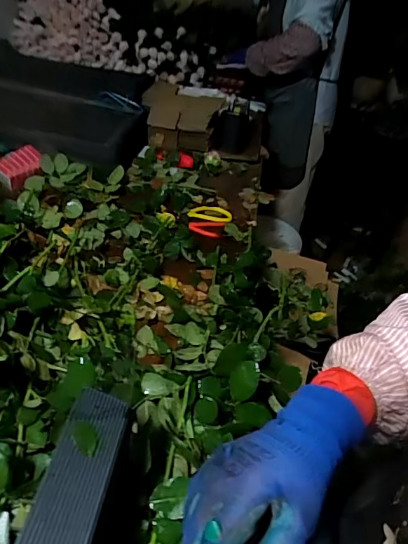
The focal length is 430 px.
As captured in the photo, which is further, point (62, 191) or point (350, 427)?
point (62, 191)

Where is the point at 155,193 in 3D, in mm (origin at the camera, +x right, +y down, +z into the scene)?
(-113, -183, 1017)

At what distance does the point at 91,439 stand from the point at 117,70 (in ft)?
5.071

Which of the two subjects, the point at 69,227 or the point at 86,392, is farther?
the point at 69,227

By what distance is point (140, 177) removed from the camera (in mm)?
1075

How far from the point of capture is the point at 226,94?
1679 millimetres

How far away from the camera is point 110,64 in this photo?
1619 millimetres

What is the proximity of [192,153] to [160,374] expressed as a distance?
29.32 inches

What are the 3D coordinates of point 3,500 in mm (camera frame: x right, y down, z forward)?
(-205, 234, 444)

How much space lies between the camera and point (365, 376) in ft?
1.308

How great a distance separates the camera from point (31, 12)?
5.356 feet

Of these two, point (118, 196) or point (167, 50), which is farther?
point (167, 50)

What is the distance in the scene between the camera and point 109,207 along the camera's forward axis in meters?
0.937

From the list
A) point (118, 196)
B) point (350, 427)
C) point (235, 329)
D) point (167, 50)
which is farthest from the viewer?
point (167, 50)

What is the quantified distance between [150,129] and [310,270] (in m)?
0.593

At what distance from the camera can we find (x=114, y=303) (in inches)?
28.63

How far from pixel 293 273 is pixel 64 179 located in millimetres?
650

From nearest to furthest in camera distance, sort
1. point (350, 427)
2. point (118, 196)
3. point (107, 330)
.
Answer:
point (350, 427), point (107, 330), point (118, 196)

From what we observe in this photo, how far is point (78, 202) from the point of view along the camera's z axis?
93.1cm

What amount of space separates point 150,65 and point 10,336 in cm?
133.4

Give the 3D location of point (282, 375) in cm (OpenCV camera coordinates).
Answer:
(11.0, 14.5, 60.7)

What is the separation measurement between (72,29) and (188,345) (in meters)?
1.508

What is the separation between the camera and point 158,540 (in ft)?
1.458
